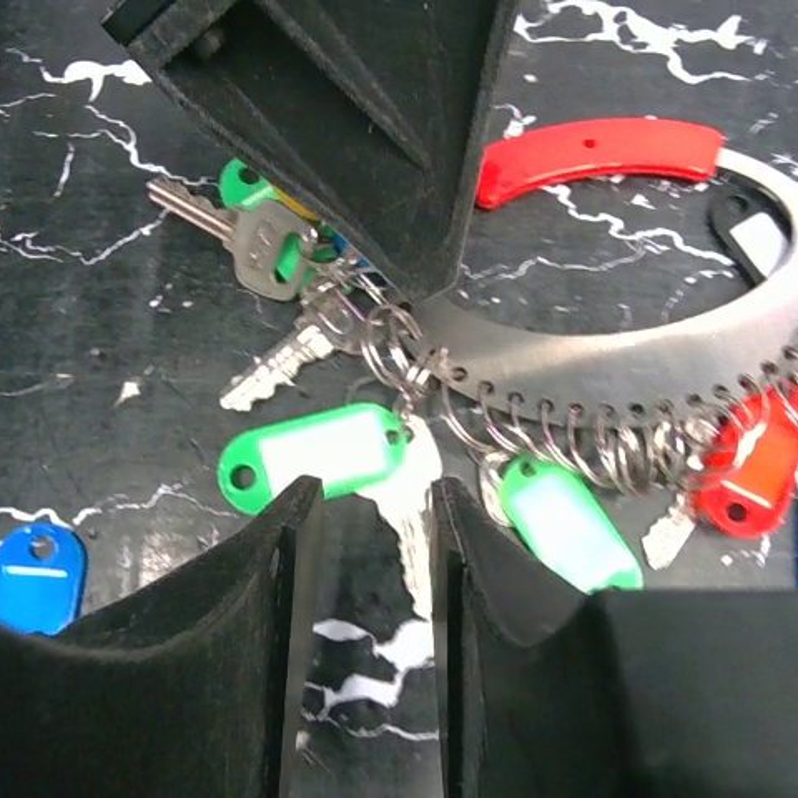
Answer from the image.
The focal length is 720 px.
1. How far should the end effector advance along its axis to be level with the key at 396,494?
2.1 cm
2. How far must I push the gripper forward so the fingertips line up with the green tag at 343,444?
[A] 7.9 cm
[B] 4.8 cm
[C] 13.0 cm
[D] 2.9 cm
[D]
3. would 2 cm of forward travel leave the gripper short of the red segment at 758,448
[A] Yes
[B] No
[A]
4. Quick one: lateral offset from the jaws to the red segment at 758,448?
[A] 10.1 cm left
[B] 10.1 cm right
[B]
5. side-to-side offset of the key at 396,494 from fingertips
0.5 cm right
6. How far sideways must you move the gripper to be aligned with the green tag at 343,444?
0.9 cm left
